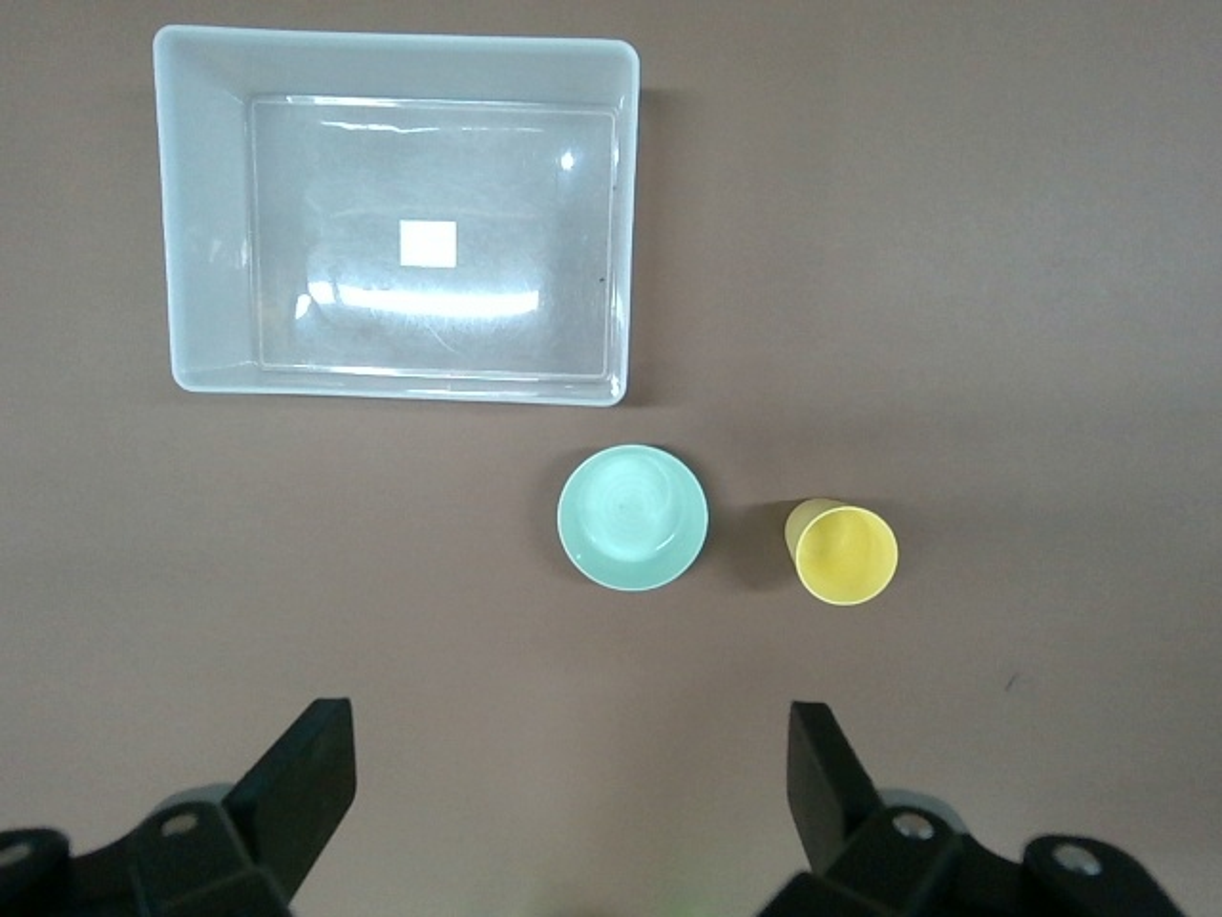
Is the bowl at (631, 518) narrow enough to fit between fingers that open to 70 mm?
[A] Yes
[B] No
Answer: B
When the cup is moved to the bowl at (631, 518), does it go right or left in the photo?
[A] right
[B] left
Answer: B
